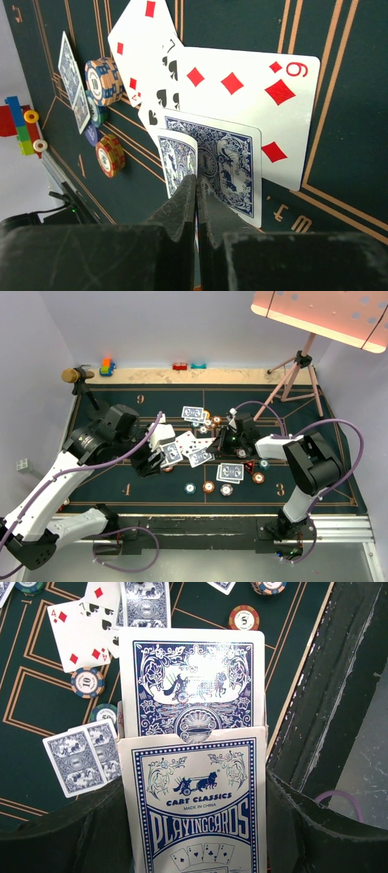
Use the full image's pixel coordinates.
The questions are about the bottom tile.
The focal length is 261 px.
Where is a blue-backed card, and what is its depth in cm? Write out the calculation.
Pixel: (191, 684)
Endpoints: (121, 683), (264, 683)
Size in pixels = 264 − 121 = 143 px
True size ≈ 6.1 cm
Distance from the camera = focal length × true size ÷ size in pixels = 261 × 6.1 ÷ 143 = 11.1 cm
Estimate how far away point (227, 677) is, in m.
0.11
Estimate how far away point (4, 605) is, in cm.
33.2
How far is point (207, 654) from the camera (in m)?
0.11
